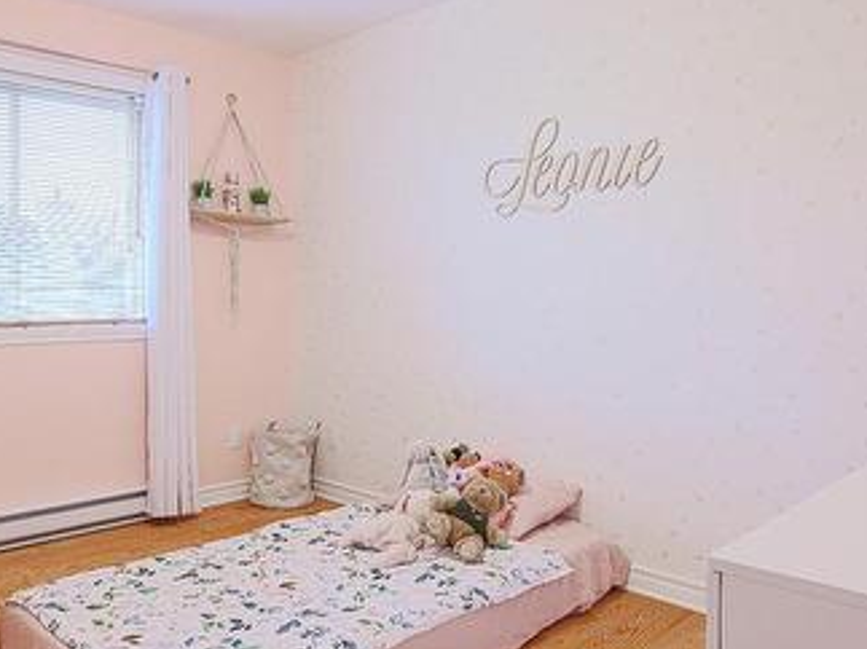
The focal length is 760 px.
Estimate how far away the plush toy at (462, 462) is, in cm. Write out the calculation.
Endpoints: (458, 443), (458, 485)
Physical size: about 17.2 cm
Apparent size = 485 - 443 = 42 px
Depth = focal length * physical size / apparent size = 760 * 17.2 / 42 = 311.2 cm
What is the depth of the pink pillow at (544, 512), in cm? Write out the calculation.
Endpoints: (507, 529), (581, 488)
Physical size: about 32.9 cm
Apparent size = sqrt((581 - 507)^2 + (529 - 488)^2) = 85 px
Depth = focal length * physical size / apparent size = 760 * 32.9 / 85 = 294.2 cm
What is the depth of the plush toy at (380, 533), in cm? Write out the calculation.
Endpoints: (343, 539), (428, 539)
Physical size: about 30.0 cm
Apparent size = 428 - 343 = 85 px
Depth = focal length * physical size / apparent size = 760 * 30.0 / 85 = 268.2 cm
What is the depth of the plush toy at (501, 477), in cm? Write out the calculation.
Endpoints: (480, 461), (522, 492)
Physical size: about 20.5 cm
Apparent size = sqrt((522 - 480)^2 + (492 - 461)^2) = 52 px
Depth = focal length * physical size / apparent size = 760 * 20.5 / 52 = 299.6 cm
